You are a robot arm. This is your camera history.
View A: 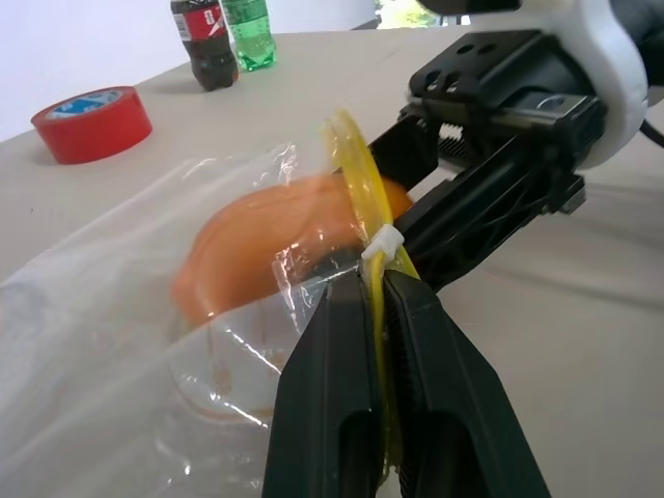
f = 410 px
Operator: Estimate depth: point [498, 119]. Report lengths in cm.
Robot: Roughly 12.3 cm
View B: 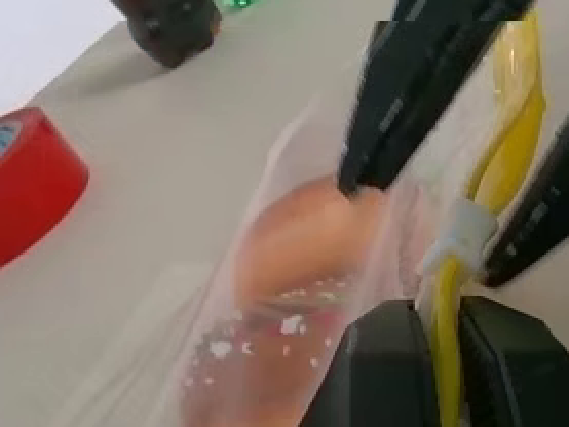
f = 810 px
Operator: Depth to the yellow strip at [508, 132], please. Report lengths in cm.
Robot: Roughly 10.5 cm
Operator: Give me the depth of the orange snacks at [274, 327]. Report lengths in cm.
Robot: Roughly 24.5 cm
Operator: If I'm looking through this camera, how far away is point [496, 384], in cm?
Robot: Roughly 7.1 cm
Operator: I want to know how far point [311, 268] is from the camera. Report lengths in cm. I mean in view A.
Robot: Roughly 12.3 cm
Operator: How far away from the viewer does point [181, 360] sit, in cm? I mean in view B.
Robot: Roughly 28.4 cm
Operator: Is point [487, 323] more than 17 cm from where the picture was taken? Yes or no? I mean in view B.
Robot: No
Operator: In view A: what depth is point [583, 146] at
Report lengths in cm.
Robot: Roughly 11.5 cm
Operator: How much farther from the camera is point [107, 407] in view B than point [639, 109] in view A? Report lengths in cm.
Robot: 17.1 cm
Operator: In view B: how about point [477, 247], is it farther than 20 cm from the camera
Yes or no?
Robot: No
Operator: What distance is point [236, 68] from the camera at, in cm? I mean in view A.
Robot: Roughly 55.7 cm
